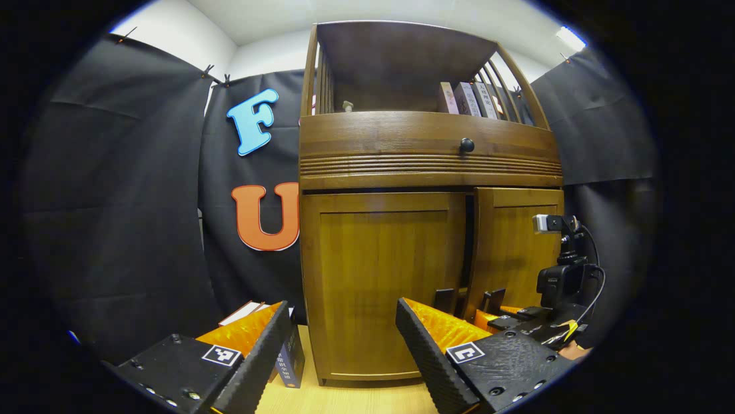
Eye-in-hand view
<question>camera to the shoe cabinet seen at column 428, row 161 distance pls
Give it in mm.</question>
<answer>326 mm</answer>
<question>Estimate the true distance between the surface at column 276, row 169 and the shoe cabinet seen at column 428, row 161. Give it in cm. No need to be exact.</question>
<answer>63 cm</answer>
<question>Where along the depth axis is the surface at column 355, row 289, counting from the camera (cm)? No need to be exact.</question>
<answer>33 cm</answer>
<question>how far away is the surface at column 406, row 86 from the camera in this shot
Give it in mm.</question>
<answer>725 mm</answer>
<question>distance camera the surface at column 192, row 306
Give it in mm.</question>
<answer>506 mm</answer>
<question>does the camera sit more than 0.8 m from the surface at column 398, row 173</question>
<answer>No</answer>
